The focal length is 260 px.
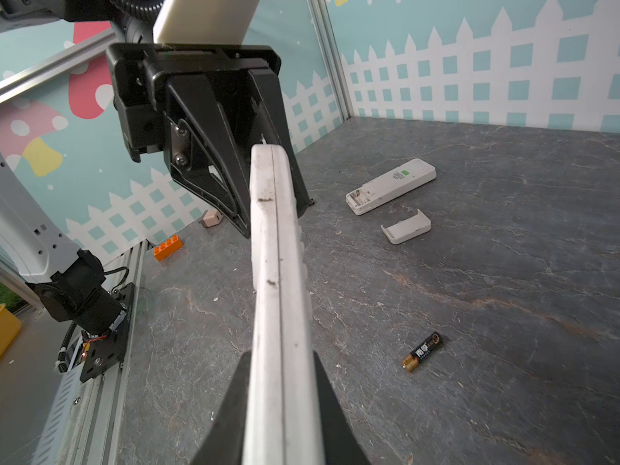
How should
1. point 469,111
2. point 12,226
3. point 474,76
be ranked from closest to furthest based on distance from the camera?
point 12,226 → point 474,76 → point 469,111

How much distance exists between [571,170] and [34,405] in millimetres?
821

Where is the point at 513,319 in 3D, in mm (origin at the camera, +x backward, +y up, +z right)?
(-253, -71, 176)

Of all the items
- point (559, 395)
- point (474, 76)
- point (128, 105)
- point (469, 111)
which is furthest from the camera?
point (469, 111)

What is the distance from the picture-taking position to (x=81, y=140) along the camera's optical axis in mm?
563

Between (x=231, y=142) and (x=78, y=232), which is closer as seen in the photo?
(x=231, y=142)

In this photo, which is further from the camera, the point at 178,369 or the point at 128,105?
the point at 178,369

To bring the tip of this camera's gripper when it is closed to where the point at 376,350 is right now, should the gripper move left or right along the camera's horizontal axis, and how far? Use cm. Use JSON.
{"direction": "right", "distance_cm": 7.5}

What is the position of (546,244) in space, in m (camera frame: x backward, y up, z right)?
(-0.294, -0.011, 0.238)

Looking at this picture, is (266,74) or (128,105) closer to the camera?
(128,105)

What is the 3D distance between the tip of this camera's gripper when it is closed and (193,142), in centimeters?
12.3

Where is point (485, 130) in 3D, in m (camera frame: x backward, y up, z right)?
(-0.484, 0.168, 0.302)

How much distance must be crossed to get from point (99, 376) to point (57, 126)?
1.736ft

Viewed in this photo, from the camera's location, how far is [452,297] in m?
0.286

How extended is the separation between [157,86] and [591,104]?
0.562m

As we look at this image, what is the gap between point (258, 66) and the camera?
0.495ft

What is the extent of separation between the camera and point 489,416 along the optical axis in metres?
0.211

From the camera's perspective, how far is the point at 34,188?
0.551 metres

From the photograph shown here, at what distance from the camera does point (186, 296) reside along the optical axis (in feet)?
1.465

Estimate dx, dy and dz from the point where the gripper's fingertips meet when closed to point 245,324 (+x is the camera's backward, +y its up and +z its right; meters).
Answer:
(-0.259, -0.070, -0.080)

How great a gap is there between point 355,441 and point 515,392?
21.6 cm

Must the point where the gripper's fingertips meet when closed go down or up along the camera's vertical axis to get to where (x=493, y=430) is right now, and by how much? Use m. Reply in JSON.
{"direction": "down", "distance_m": 0.084}

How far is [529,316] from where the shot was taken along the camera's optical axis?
0.251 metres

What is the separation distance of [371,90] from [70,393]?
0.886m

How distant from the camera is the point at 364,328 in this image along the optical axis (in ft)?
0.960

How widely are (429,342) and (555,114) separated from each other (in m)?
0.431

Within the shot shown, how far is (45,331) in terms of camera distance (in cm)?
53.1
